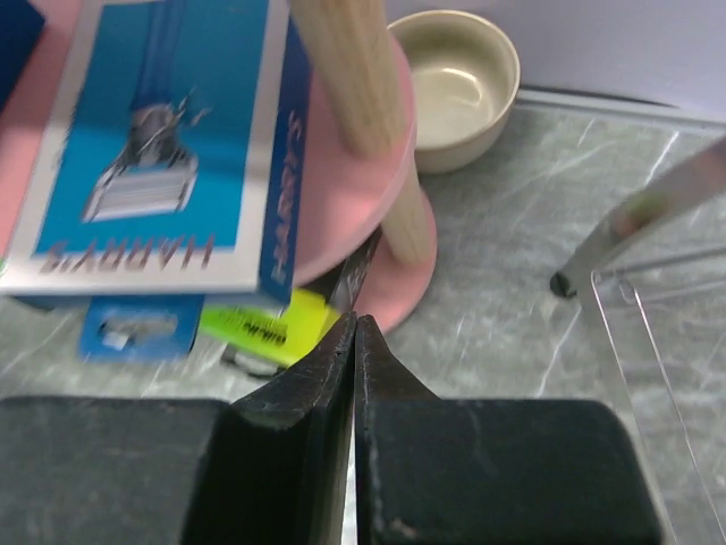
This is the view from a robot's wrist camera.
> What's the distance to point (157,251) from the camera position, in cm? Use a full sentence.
The z-distance from the camera to point (157,251) is 16.8 centimeters.
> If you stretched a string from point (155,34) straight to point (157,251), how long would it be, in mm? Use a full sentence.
As the crow flies, point (155,34) to point (157,251) is 111 millimeters.
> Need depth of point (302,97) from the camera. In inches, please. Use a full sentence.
In camera coordinates, point (302,97) has a depth of 8.0 inches.
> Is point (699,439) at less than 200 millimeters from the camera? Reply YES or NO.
NO
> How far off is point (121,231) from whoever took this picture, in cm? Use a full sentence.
Point (121,231) lies at roughly 17.4 centimeters from the camera.
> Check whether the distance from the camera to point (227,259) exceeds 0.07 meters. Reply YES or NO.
YES
